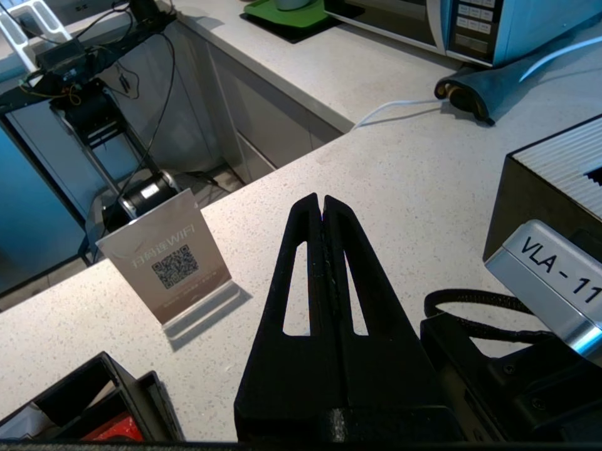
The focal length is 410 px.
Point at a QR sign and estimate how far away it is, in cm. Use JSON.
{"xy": [177, 265], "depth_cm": 44.4}
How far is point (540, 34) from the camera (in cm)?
66.0
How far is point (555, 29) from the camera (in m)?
0.674
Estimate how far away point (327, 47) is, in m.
0.916
